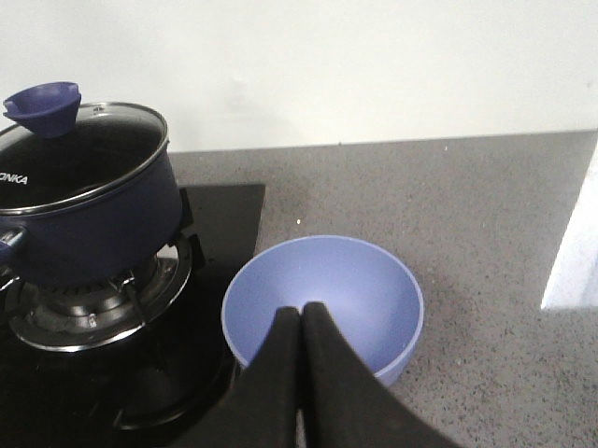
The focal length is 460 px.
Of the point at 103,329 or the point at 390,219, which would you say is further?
the point at 390,219

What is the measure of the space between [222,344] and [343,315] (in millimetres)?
111

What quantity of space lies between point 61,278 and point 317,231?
26.5cm

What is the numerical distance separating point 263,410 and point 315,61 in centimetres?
58.7

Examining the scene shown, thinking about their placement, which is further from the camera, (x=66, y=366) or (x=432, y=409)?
(x=66, y=366)

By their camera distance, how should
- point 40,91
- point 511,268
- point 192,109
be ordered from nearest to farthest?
point 40,91 < point 511,268 < point 192,109

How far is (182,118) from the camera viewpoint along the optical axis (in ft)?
2.179

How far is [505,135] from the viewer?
2.169ft

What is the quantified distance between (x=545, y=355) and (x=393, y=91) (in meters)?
0.389

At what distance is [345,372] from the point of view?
0.266 feet

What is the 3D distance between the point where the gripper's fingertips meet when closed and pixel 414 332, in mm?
214

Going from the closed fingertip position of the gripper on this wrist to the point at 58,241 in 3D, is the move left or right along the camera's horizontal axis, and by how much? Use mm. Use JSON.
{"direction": "left", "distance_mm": 186}

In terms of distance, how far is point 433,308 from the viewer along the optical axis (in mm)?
424

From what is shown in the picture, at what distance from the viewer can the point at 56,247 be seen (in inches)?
13.90

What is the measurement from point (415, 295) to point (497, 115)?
1.363 feet

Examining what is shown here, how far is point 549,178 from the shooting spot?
22.48 inches

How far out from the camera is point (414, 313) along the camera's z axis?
336mm

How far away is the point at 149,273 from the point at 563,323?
0.385m

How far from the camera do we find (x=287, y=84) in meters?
0.629

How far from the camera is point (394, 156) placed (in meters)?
0.642

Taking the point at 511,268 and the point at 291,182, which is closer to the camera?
the point at 511,268

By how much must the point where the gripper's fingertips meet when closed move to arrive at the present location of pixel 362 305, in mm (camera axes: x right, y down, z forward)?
(52, 50, 290)

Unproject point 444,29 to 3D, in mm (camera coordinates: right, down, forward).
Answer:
(178, -233, 581)

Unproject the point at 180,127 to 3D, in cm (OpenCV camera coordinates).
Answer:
(-17.9, -12.8, 67.3)

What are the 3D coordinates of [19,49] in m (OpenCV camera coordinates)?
(-0.374, -0.217, 0.608)

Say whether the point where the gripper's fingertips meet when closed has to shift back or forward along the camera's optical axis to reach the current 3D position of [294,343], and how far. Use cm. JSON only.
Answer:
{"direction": "back", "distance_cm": 2.5}

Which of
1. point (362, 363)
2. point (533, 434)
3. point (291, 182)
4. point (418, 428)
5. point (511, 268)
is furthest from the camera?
point (291, 182)
